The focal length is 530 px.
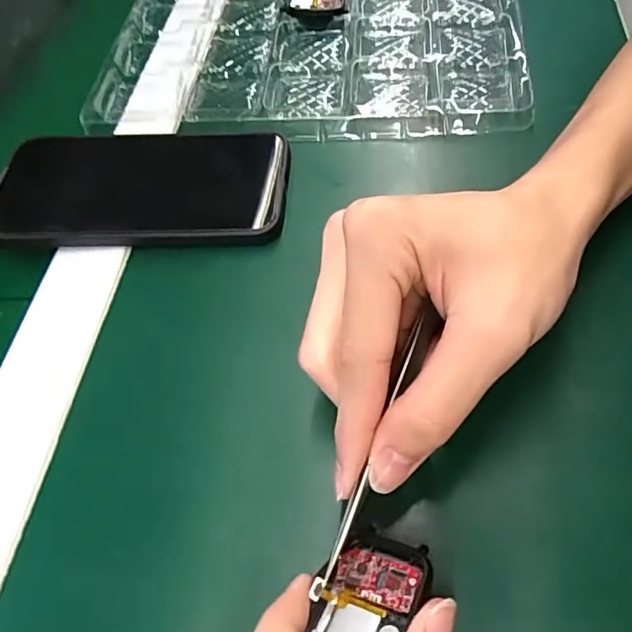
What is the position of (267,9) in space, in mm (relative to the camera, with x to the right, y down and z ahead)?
(-36, -236, 398)

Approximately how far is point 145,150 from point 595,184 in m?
0.248

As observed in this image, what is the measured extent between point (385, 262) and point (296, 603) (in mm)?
117

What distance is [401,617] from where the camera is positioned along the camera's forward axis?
0.174 metres

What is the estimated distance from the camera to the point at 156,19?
1.355 ft

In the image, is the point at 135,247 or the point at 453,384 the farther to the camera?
the point at 135,247

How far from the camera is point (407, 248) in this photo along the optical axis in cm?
17.5

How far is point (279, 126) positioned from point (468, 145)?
0.380 ft

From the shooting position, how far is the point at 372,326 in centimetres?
17.8

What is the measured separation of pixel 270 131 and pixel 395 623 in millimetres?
262

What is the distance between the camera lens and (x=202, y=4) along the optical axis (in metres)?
0.415

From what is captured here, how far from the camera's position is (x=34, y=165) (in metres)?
0.322

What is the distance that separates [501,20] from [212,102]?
0.694 ft

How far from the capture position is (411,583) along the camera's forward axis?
182mm

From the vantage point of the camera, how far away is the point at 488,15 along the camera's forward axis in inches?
14.07

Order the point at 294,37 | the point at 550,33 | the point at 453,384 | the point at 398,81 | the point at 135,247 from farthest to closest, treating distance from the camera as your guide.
the point at 550,33 → the point at 294,37 → the point at 398,81 → the point at 135,247 → the point at 453,384

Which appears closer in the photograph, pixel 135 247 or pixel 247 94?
pixel 135 247

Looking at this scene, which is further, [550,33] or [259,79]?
[550,33]

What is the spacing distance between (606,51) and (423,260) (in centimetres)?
63.3

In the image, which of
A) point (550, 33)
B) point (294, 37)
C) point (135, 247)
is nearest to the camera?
point (135, 247)

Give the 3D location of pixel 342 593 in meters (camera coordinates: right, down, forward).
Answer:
(0.010, 0.096, 0.188)

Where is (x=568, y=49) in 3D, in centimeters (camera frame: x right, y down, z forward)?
(31.0, -32.9, 59.9)

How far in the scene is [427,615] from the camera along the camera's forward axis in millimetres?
165
